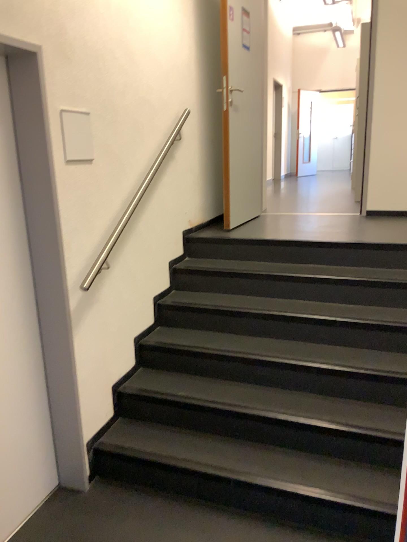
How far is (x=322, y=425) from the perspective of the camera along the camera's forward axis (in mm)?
2129

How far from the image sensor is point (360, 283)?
278 cm

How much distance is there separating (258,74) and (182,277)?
1747mm

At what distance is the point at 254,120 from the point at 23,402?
2621 millimetres

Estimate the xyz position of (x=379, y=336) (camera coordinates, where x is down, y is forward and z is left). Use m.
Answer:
(0.39, 2.47, -0.97)

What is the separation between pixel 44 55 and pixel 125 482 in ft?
6.51

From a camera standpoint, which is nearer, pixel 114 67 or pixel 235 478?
pixel 235 478

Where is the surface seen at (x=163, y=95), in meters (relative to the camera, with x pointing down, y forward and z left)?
(-1.08, 2.88, 0.25)

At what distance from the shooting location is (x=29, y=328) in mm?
2018

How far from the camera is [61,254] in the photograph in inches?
78.5

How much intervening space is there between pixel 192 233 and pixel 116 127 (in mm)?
1270

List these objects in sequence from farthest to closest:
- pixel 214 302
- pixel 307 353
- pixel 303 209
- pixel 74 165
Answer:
1. pixel 303 209
2. pixel 214 302
3. pixel 307 353
4. pixel 74 165

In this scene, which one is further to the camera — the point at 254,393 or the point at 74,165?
the point at 254,393

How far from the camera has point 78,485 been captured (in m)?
2.20

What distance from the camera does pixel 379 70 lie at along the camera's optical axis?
3686mm

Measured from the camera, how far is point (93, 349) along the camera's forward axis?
2.31m

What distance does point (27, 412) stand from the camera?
2.04 meters

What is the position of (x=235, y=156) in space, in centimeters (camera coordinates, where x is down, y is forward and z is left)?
(-85, 352, -25)

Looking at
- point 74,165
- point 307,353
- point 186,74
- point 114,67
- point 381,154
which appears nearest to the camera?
point 74,165

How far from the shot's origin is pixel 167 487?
2176 mm

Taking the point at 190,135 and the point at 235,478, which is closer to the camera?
the point at 235,478

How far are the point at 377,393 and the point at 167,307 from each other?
1.33m

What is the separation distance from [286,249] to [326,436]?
1.35 metres
